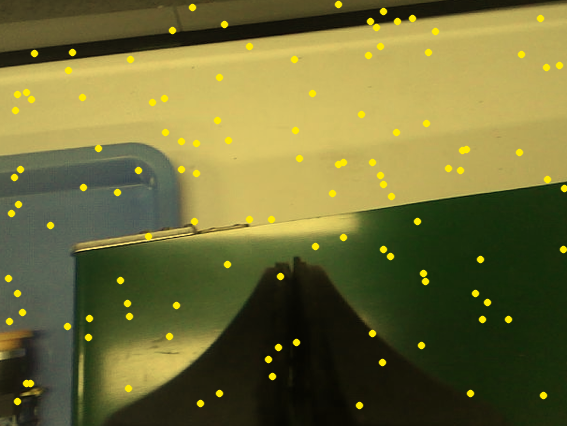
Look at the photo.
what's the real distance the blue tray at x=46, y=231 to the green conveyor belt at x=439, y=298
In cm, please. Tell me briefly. That's roughly 28.9 cm.
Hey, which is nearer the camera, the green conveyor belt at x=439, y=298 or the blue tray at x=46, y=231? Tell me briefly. The green conveyor belt is closer.
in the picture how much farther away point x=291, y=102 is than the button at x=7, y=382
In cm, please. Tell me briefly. Approximately 8.7 cm.
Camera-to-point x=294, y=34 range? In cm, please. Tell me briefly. I'd say 41.2 cm.
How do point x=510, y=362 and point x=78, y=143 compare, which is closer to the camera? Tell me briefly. Point x=510, y=362 is closer.
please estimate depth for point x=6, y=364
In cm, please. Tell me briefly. Depth: 30.7 cm.
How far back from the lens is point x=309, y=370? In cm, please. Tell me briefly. It's 8.0 cm away.
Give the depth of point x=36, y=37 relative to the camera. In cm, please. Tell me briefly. 38.2 cm from the camera.
